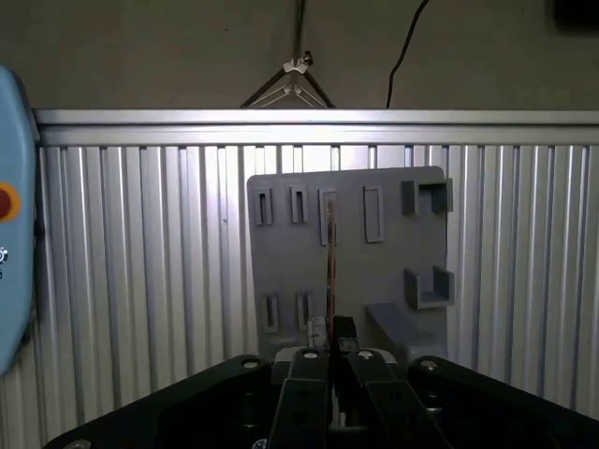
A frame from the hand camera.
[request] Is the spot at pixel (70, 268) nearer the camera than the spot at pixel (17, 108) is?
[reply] No
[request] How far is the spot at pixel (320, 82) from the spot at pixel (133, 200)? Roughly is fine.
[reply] About 89 cm
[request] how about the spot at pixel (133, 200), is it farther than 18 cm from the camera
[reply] Yes
